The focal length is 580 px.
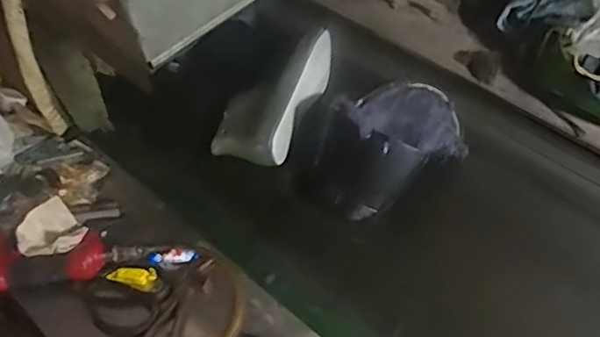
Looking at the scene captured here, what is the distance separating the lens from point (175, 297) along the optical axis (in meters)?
0.74

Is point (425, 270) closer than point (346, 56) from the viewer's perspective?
Yes

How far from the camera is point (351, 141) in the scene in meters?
0.82

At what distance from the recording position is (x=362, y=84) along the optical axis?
1076 millimetres

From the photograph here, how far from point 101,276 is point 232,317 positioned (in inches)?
8.12

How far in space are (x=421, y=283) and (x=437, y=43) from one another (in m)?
0.49

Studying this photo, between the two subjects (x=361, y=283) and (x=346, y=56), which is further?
(x=346, y=56)

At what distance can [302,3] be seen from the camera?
1196mm

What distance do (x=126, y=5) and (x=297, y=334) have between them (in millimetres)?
454

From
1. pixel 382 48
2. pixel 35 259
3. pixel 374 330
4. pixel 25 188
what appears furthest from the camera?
pixel 382 48

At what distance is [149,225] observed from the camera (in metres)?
0.93

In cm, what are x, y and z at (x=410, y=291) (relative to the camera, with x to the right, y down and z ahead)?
(14.1, 15.8, 74.4)

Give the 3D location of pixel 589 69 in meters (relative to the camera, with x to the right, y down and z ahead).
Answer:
(0.399, -0.136, 0.799)

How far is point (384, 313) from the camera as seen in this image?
739 mm

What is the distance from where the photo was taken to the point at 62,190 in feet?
2.98

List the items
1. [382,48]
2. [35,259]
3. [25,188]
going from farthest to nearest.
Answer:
[382,48] > [25,188] > [35,259]

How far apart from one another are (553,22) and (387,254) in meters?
0.44

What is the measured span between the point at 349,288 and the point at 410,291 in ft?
0.26

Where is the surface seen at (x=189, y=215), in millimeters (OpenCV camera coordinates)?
(-179, 76, 936)

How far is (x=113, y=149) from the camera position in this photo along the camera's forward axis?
100.2 cm

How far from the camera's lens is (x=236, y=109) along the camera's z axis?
3.158ft

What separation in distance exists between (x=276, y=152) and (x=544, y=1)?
47.5 cm

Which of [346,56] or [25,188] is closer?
[25,188]
